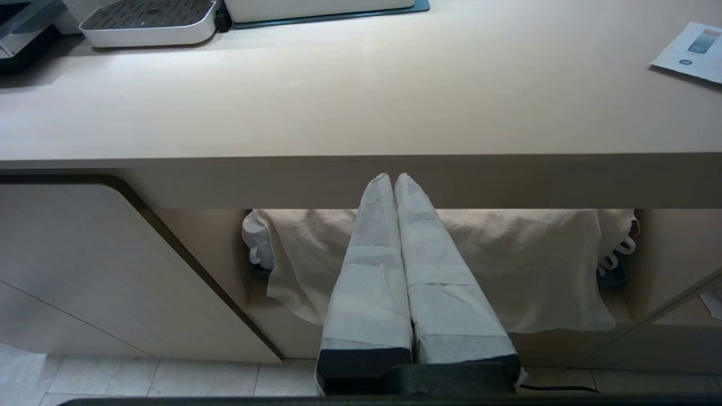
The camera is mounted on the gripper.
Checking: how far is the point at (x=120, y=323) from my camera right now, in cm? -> ~86.1 centimeters.
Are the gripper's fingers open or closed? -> Closed, or very nearly so.
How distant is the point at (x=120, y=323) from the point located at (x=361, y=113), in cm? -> ~82.5 centimeters.
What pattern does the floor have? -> Pale tiles with thin lines between them.
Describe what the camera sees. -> A pale countertop runs across the top of the view, with a few items along its far edge and a printed paper or card at the right. Below it is an open compartment where a cream cloth is draped over something, beside a light panel with a dark edge on the left. Two pale, wrapped gripper fingers point forward from the bottom, and a tiled floor shows beneath.
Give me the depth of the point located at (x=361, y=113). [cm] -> ~40.5 centimeters.
